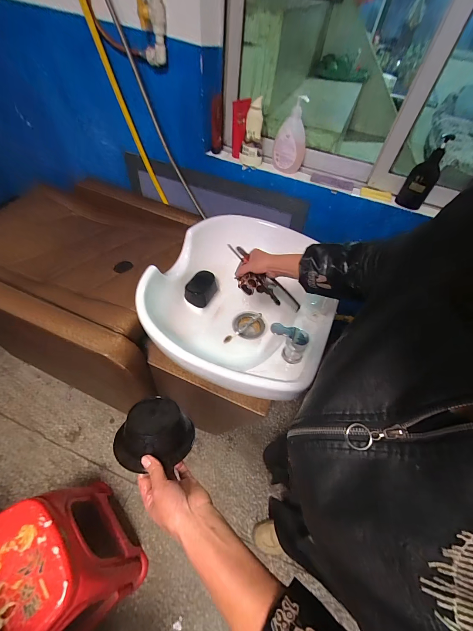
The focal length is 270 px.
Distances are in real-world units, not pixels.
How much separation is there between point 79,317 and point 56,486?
30.72 inches

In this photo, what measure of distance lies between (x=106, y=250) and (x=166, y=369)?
51.1 cm

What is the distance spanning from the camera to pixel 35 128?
1237mm

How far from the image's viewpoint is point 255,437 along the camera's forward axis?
1242 millimetres

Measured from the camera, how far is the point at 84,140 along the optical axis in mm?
1246

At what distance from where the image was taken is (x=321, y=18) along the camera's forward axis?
1188 millimetres

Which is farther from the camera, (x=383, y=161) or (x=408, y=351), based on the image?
(x=383, y=161)

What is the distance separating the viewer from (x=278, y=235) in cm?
97.5

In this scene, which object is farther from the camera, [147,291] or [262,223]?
[262,223]

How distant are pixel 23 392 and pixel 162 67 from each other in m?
1.440

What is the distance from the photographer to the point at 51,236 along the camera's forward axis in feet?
3.266

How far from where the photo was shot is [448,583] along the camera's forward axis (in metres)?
0.149

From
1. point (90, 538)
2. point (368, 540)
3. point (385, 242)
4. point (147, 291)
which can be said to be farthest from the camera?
point (90, 538)

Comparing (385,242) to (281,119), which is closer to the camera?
(385,242)

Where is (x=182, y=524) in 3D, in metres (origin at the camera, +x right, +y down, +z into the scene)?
(-0.061, 0.238, 0.313)

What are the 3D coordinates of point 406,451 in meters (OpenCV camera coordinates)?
(0.129, 0.103, 0.209)

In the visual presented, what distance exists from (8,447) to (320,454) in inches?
56.51

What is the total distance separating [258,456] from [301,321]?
29.79 inches

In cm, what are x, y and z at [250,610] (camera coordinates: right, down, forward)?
(1.3, 27.8, 25.9)

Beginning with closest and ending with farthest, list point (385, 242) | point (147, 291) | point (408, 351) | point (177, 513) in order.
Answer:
point (408, 351)
point (177, 513)
point (385, 242)
point (147, 291)

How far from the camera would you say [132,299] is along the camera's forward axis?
2.716 feet

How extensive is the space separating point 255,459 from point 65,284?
1016 mm

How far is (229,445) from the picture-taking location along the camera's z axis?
1.214 m
